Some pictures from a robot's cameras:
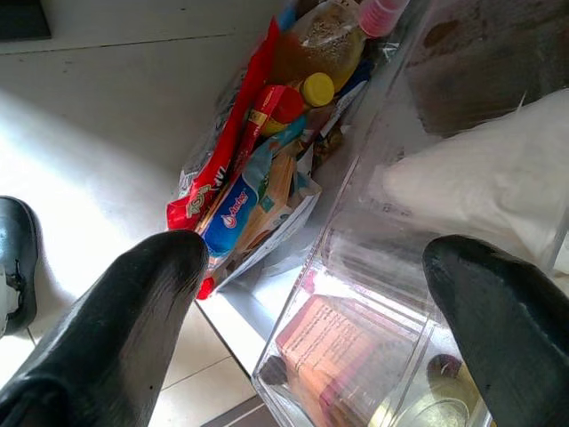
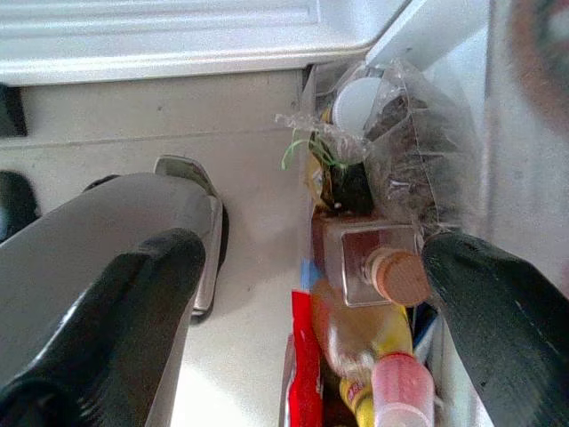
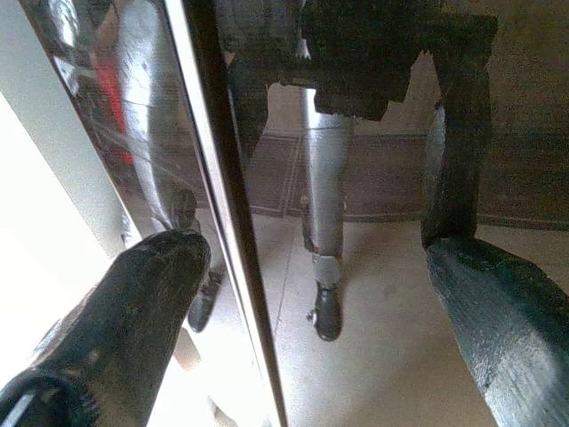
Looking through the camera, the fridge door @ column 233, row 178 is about 3.8 inches away.
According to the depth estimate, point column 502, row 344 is 2.6 inches from the camera.
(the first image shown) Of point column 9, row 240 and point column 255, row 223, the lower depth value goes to point column 255, row 223.
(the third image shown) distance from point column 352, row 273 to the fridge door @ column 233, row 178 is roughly 2.0 inches
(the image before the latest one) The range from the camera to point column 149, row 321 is 2.8 inches.
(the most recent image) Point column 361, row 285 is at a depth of 4.6 inches.
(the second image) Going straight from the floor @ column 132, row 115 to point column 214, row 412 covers 19.7 inches.
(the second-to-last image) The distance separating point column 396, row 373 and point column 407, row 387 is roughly 0.4 inches.
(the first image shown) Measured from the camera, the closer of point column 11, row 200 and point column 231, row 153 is point column 231, row 153.
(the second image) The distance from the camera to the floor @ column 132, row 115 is 21.4 inches.
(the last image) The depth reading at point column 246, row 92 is 3.0 inches.
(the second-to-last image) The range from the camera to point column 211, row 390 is 23.6 inches.
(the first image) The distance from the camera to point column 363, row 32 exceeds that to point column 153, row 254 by 12.5 inches.
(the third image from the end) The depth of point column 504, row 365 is 2.9 inches.
